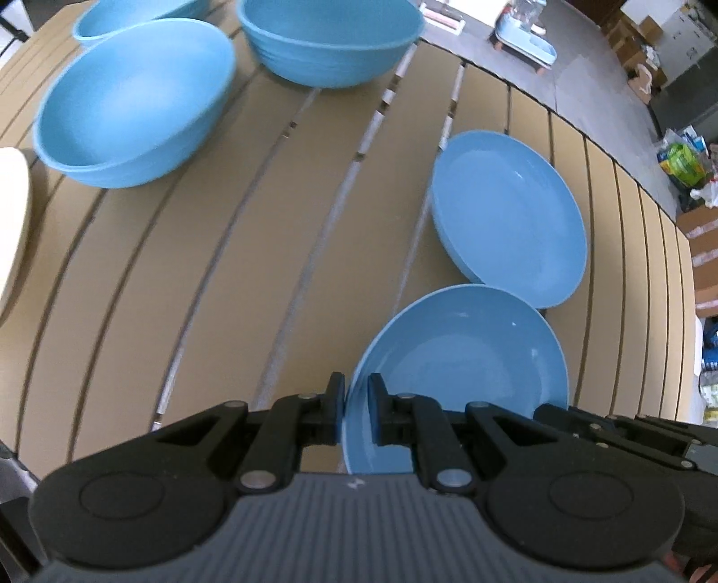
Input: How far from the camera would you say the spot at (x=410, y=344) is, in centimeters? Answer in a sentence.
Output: The distance between the camera and the spot at (x=410, y=344) comes out to 17.7 cm.
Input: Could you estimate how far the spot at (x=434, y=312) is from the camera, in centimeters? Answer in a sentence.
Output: The distance from the camera to the spot at (x=434, y=312) is 17.5 cm.
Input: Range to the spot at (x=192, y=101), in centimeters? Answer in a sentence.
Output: The depth of the spot at (x=192, y=101) is 19.6 cm.
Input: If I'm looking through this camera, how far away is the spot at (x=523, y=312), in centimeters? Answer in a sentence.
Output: The spot at (x=523, y=312) is at a depth of 17.6 cm.
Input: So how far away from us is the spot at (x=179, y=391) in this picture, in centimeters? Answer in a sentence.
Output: Relative to the camera, the spot at (x=179, y=391) sits at a depth of 17.7 cm.
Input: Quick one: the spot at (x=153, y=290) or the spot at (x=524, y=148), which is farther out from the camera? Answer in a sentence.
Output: Between the spot at (x=524, y=148) and the spot at (x=153, y=290), the more distant from the lens is the spot at (x=524, y=148).
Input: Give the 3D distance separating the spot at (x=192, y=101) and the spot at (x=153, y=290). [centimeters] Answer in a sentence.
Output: From the spot at (x=192, y=101) to the spot at (x=153, y=290) it is 14.2 cm.
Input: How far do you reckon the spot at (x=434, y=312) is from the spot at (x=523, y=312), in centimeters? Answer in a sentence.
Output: From the spot at (x=434, y=312) to the spot at (x=523, y=312) it is 5.4 cm.
